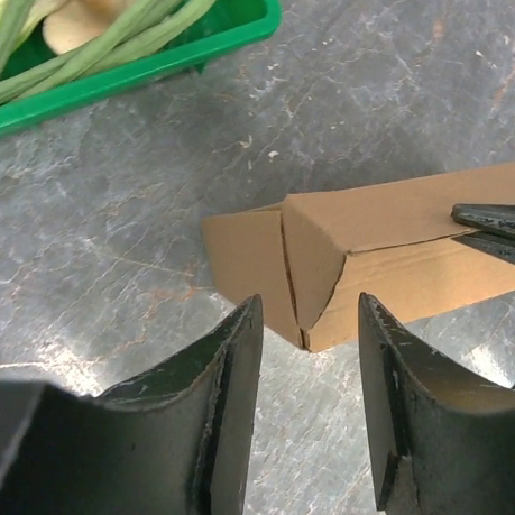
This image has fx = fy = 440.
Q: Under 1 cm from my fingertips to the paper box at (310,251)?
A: No
